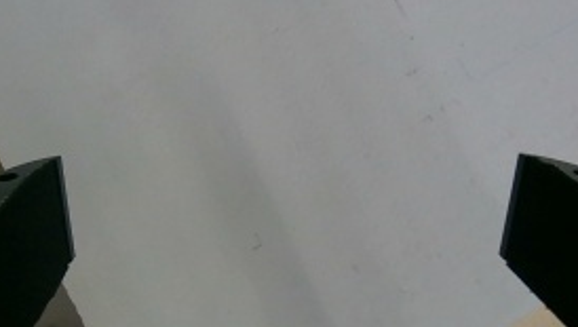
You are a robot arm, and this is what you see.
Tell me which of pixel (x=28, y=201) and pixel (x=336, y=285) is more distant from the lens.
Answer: Pixel (x=336, y=285).
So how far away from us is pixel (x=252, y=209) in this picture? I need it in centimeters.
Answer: 24.8 centimetres.
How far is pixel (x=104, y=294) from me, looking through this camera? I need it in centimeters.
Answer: 23.6 centimetres.
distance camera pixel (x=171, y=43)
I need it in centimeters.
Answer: 24.8 centimetres.
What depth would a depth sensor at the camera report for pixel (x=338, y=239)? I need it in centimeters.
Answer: 25.3 centimetres.
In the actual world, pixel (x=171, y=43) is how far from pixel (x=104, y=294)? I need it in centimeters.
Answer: 14.1 centimetres.
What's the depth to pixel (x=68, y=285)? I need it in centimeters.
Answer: 23.3 centimetres.
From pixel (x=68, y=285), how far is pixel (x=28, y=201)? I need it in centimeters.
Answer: 17.6 centimetres.
